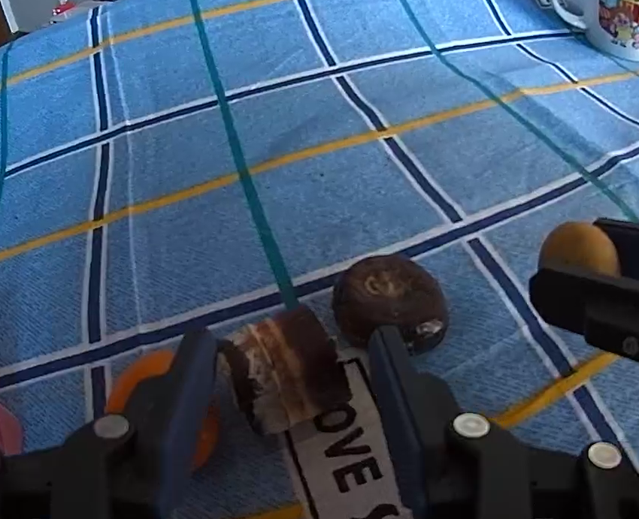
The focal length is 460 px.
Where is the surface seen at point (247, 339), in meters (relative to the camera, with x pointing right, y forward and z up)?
(-0.019, 0.122, -0.022)

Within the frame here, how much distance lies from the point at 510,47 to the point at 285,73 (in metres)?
0.177

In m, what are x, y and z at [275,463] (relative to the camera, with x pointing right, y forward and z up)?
(-0.012, 0.129, -0.061)

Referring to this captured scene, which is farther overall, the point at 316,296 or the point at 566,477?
the point at 316,296

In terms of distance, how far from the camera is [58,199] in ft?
0.744

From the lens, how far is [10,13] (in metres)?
3.005

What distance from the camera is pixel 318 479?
0.125 m

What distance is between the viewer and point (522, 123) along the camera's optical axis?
23.2 centimetres

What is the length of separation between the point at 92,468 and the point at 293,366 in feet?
0.199

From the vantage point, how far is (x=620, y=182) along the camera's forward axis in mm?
189

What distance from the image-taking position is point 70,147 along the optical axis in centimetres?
25.2

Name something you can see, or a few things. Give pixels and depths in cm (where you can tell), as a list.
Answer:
- orange fruit (140, 375)
- yellow fruit (579, 247): 11.8 cm
- dark round brown fruit (392, 300): 14.2 cm

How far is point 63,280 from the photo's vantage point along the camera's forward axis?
18.4cm

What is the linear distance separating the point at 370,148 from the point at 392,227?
5.8cm

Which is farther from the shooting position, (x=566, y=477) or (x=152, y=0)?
(x=152, y=0)

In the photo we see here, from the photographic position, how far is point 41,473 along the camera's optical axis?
65 mm

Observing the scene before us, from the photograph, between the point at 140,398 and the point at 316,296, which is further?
the point at 316,296

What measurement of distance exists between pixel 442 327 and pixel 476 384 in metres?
0.023
